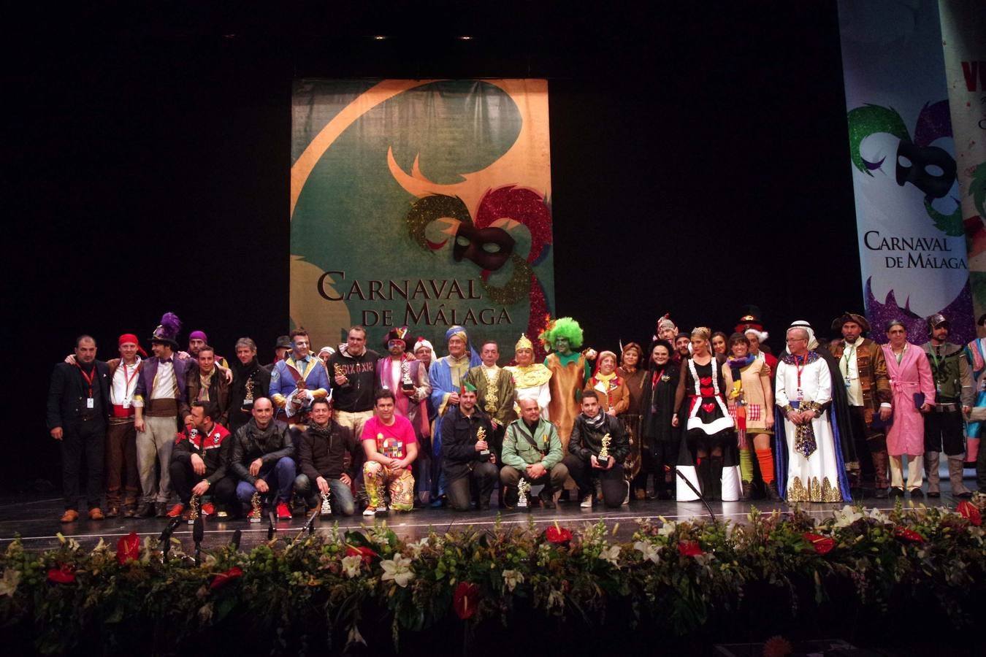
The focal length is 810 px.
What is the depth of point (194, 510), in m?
5.785
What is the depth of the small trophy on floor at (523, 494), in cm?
628.9
